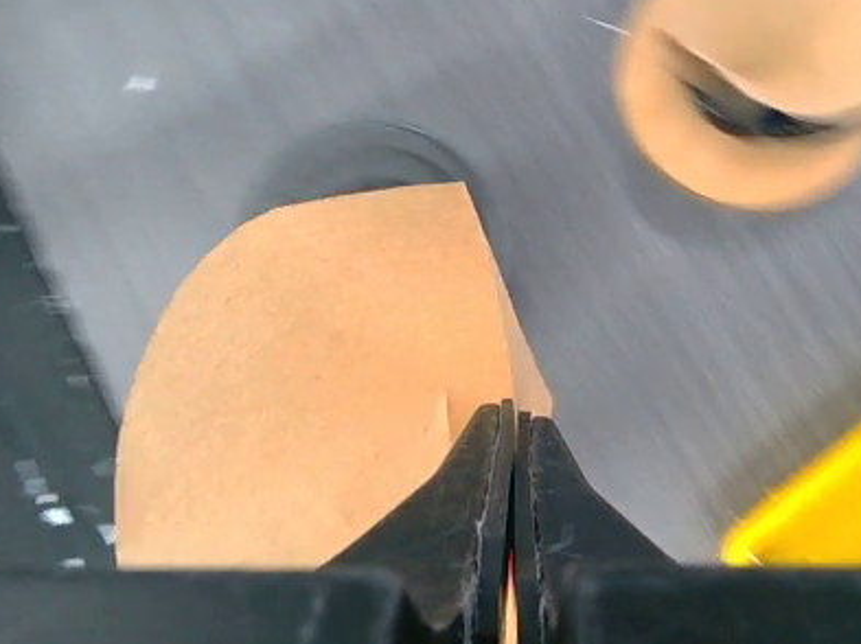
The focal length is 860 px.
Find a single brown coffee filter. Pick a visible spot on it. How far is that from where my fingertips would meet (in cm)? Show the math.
Where the fingertips would meet: pixel (512, 429), depth ≈ 14.9 cm
Single brown coffee filter: pixel (318, 380), depth ≈ 15.2 cm
Ahead = object depth - fingertip depth = 15.2 - 14.9 = 0.3 cm
Right of the fingertips ≈ -3.5 cm
Down from the fingertips ≈ -0.8 cm
Distance = √(ahead² + right² + down²) = √(0.3² + (-3.5)² + (-0.8)²) = 3.6 cm
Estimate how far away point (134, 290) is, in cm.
51.8
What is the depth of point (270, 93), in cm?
53.2
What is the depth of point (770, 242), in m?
0.523
